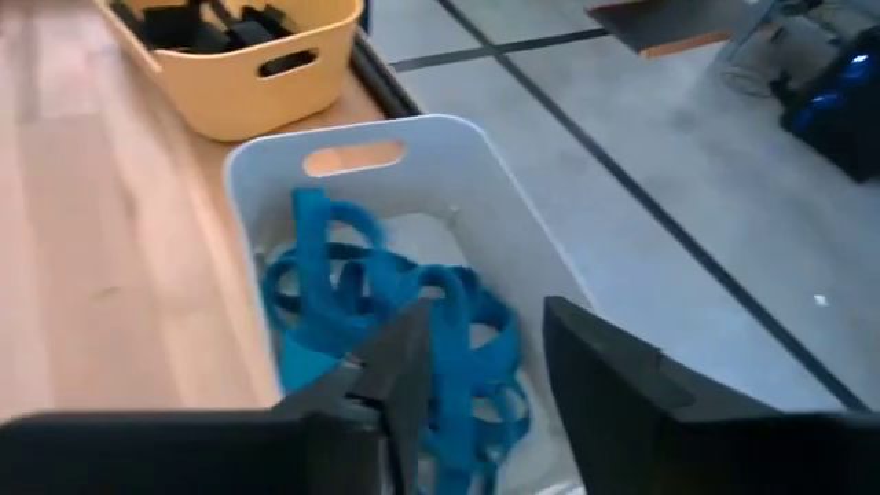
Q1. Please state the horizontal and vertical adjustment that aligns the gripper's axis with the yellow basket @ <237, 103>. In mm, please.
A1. left by 145 mm, then up by 42 mm

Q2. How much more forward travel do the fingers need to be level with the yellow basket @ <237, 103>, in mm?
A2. approx. 213 mm

